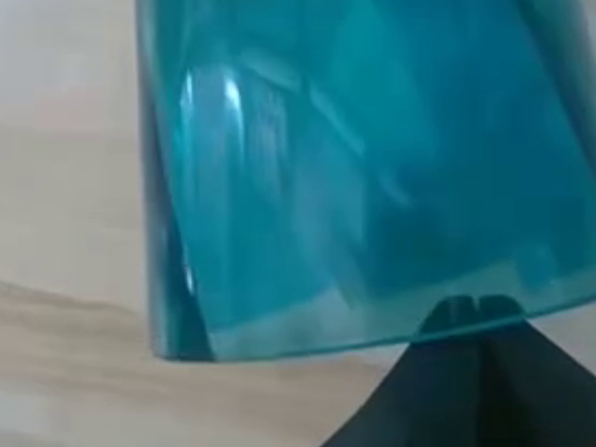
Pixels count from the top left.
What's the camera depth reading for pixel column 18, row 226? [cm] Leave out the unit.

23.0

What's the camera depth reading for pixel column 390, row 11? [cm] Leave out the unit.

13.8

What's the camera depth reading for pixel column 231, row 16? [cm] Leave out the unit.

14.9

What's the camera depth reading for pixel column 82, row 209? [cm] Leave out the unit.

21.9

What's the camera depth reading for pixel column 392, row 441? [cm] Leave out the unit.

6.0

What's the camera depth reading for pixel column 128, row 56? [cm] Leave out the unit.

20.7

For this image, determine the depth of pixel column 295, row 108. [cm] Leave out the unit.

14.2

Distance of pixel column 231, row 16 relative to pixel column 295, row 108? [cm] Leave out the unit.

2.5

